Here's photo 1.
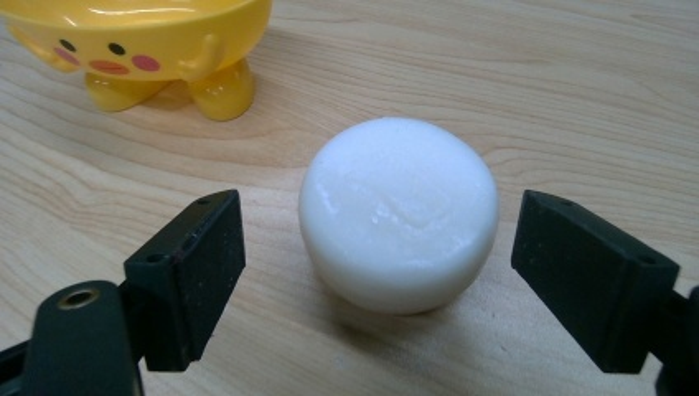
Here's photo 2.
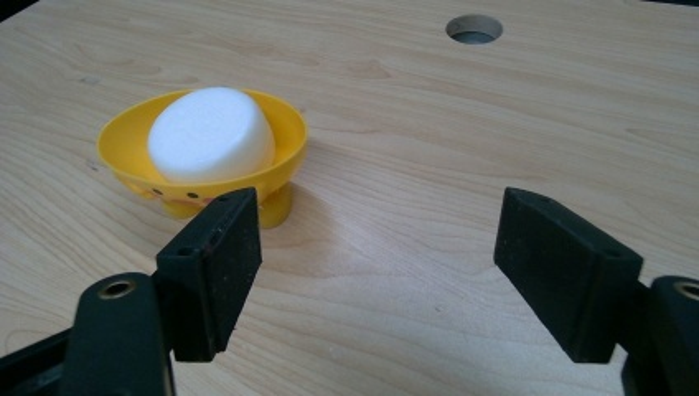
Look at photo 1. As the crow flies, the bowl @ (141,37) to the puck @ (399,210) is 115mm.
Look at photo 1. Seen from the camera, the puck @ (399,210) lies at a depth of 107mm.
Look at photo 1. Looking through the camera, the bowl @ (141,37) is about 132mm away.
